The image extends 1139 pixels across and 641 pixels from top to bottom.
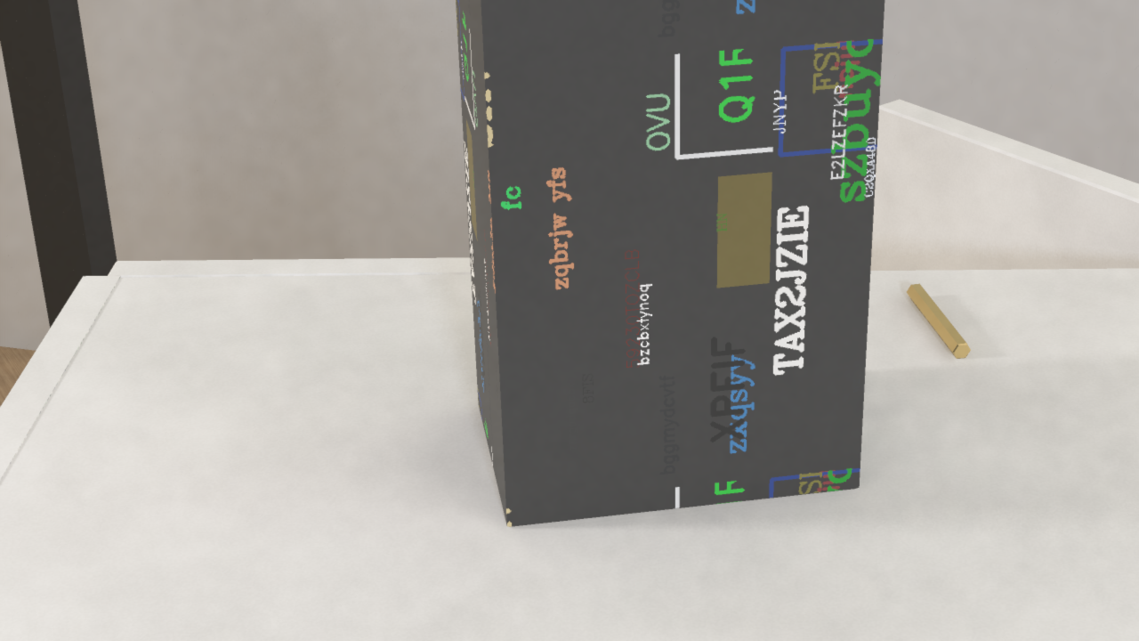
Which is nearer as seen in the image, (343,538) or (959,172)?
(343,538)

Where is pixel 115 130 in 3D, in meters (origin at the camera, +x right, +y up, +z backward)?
(-0.895, 0.374, -3.602)

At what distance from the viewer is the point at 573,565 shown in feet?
1.556

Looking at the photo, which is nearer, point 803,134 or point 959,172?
point 803,134

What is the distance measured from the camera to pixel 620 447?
48.5 cm

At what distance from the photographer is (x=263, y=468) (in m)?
0.522

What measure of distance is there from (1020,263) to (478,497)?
31.5 cm

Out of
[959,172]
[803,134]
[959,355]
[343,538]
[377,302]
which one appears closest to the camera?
[803,134]

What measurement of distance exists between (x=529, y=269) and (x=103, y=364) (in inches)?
7.38

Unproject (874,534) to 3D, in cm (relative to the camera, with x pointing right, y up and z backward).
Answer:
(8.1, -5.7, -48.3)

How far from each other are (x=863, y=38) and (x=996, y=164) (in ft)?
0.984

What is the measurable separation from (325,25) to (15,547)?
296.2 centimetres

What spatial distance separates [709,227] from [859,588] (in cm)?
9.9

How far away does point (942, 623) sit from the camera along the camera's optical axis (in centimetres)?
44.8

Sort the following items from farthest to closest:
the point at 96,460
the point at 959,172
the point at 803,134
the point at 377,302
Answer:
the point at 959,172 → the point at 377,302 → the point at 96,460 → the point at 803,134

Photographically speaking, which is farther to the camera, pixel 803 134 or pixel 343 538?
pixel 343 538

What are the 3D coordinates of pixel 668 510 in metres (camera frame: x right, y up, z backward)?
(0.027, -0.052, -0.496)

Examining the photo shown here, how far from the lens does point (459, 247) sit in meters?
3.503

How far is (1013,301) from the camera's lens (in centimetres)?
60.4

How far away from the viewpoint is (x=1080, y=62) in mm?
3018

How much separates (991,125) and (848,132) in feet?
9.006

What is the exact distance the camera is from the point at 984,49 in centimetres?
305.3

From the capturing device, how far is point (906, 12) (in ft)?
10.046
